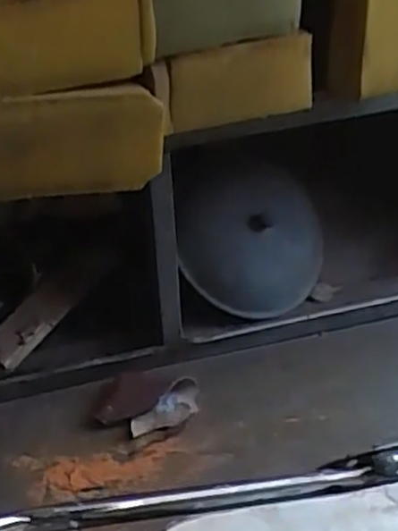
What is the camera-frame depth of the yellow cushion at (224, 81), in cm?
86.8
